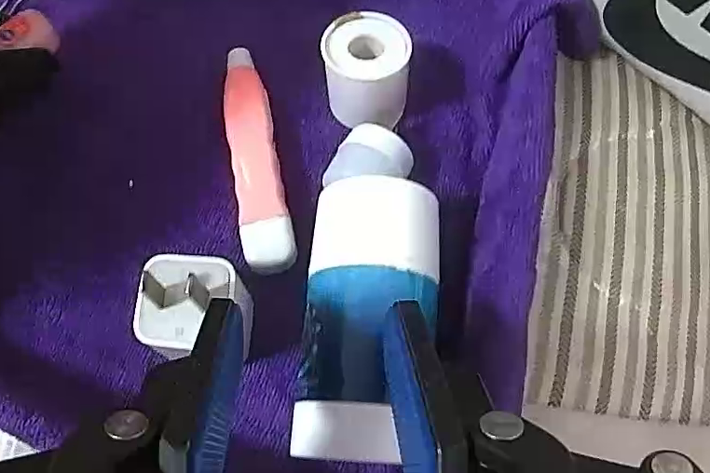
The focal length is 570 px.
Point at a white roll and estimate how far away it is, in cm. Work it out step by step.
Position in the image: (368, 62)
Edges: (326, 69), (409, 68)
Size in pixels = √((409 - 326)² + (69 - 68)²) = 83 px
Real size ≈ 2.7 cm
Distance from the camera = focal length × real size / size in pixels = 570 × 2.7 / 83 = 18.5 cm
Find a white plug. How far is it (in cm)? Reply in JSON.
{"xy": [186, 304], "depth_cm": 14.8}
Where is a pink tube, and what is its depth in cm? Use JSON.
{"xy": [261, 160], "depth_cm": 18.6}
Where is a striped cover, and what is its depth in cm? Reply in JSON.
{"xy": [675, 285], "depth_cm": 16.6}
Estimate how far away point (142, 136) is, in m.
0.21
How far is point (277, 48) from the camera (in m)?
0.23
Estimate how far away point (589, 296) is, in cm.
16.9
